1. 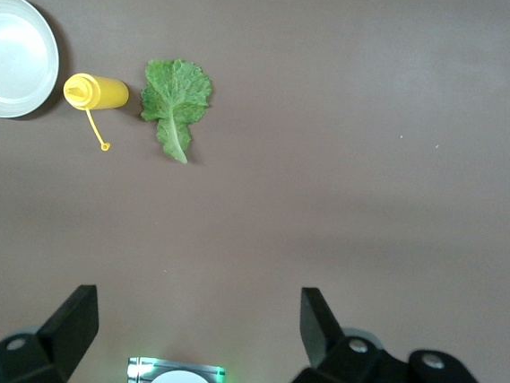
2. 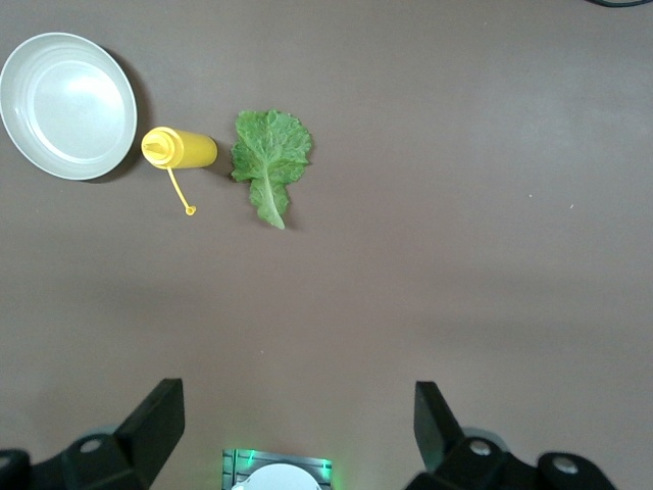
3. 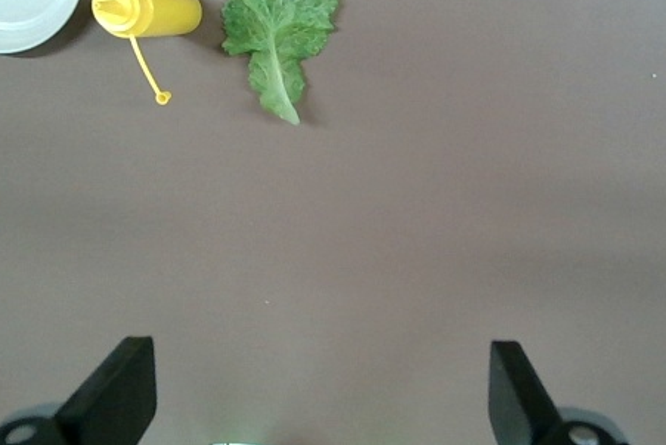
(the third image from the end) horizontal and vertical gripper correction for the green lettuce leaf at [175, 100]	2.7 in left and 4.9 in up
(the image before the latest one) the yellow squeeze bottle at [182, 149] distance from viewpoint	18.1 in
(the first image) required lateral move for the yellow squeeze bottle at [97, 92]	left
